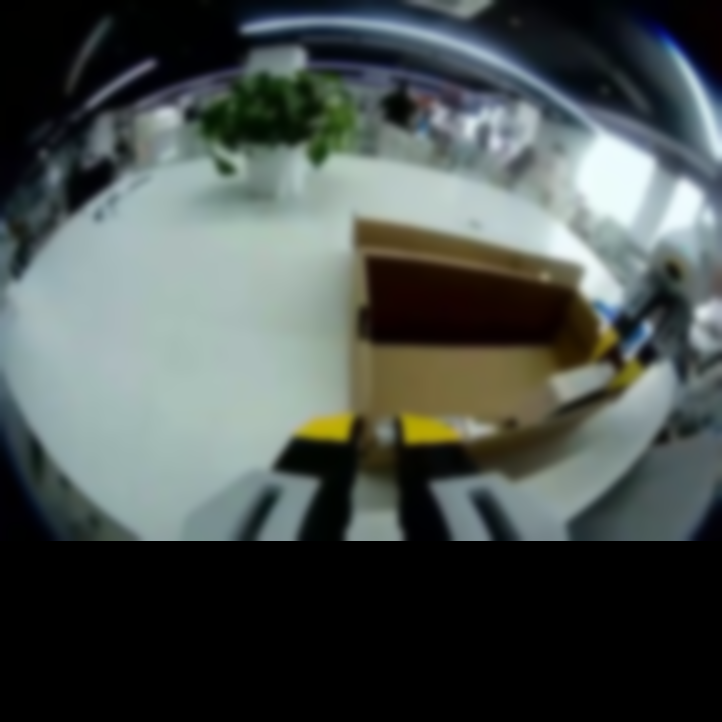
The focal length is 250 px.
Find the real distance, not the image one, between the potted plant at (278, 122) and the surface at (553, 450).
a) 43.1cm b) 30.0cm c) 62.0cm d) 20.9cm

c

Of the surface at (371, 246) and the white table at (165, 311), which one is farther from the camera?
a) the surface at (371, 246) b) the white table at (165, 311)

a

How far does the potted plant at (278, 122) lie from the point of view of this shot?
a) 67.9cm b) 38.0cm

b

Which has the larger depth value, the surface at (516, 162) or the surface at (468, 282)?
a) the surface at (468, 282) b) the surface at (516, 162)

b

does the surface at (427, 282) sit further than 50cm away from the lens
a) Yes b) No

b

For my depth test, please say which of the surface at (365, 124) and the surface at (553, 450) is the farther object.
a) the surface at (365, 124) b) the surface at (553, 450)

a

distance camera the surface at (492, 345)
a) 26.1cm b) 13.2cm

a

